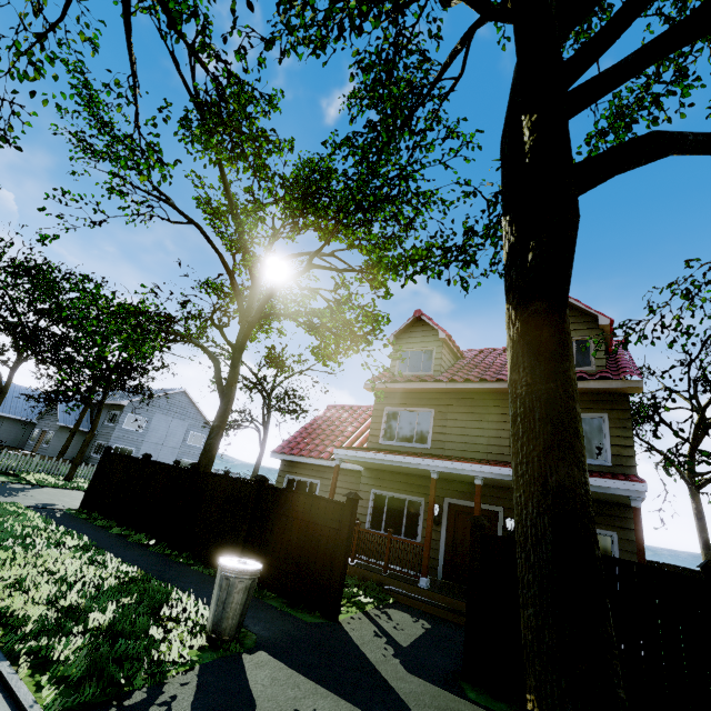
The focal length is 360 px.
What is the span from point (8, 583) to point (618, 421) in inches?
522

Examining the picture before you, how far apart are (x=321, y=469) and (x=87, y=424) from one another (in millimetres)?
31837

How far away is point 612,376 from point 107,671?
11.9 m

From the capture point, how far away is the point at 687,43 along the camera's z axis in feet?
10.8

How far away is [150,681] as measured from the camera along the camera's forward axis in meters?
3.92

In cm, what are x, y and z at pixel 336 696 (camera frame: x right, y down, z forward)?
(-23, 404, 422)

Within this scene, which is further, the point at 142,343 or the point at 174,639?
the point at 142,343

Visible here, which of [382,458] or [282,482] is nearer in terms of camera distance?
[382,458]

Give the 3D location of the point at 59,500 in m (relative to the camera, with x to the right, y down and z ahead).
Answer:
(-12.09, 5.92, 14.52)

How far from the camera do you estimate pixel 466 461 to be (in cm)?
932

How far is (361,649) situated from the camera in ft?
18.6

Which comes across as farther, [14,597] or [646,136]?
[14,597]

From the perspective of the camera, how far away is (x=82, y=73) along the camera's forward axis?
49.1ft

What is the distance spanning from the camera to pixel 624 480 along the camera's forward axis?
7.48 metres

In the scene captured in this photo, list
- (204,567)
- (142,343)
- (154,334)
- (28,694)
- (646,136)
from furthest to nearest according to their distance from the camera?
(154,334) > (142,343) > (204,567) > (646,136) > (28,694)

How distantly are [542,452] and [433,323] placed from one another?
1127 cm

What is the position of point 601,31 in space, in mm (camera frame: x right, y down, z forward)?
(1841, -2423, 2660)

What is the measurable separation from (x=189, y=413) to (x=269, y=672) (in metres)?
39.4

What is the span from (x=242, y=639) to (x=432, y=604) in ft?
15.5

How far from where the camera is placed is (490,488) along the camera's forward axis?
10.6 m

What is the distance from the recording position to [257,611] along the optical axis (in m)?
6.37

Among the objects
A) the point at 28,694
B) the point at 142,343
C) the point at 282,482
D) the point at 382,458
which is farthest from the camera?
the point at 282,482

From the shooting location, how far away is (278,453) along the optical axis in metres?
16.1
